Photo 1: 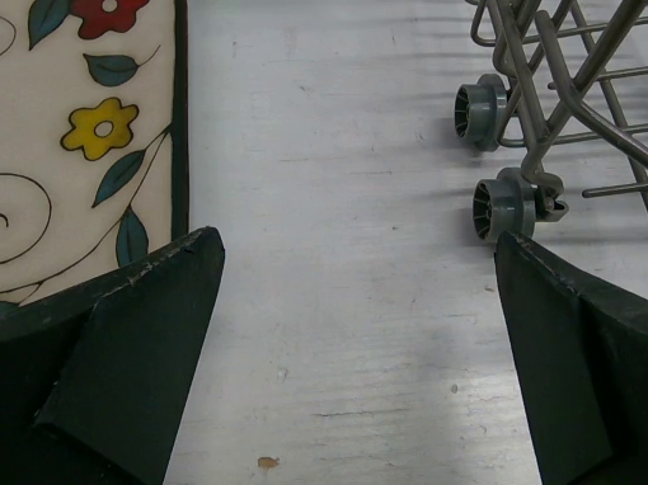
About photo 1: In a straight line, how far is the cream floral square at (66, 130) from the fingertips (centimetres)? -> 15.6
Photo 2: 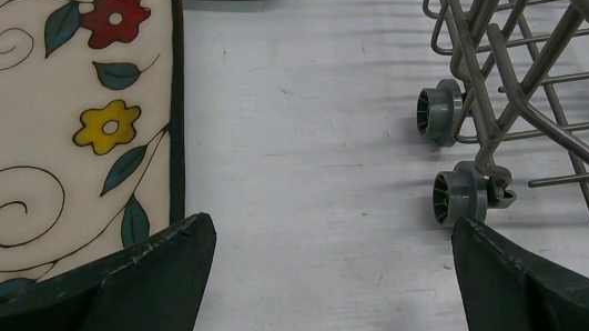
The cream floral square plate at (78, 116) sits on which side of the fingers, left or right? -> left
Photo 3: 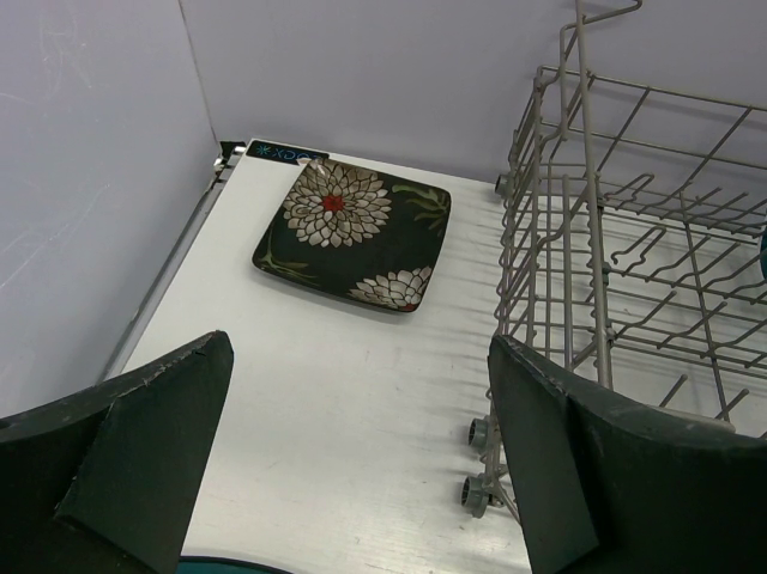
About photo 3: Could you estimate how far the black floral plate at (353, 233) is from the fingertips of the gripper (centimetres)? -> 41.8
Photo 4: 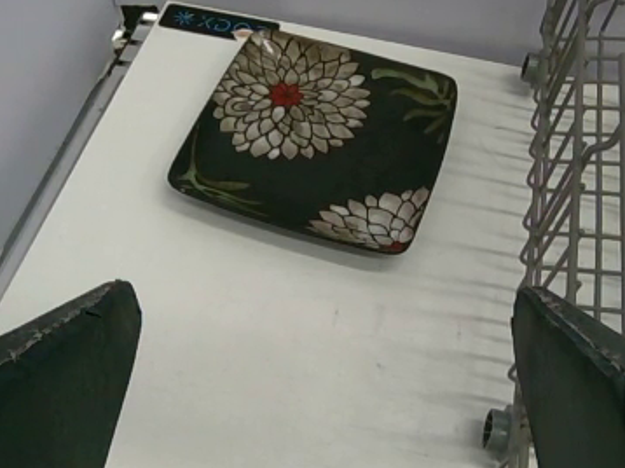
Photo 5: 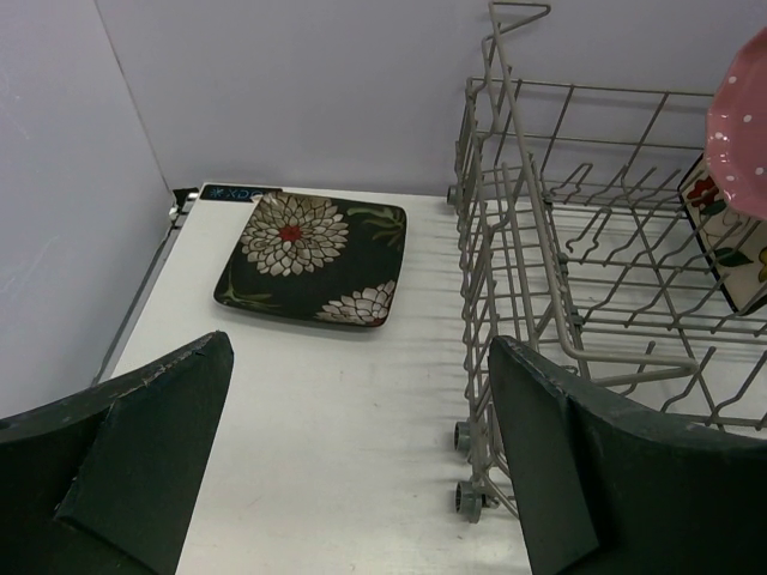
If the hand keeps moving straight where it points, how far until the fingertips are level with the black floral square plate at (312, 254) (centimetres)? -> 31.0
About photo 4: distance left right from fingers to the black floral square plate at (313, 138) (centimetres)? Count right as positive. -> -2.4
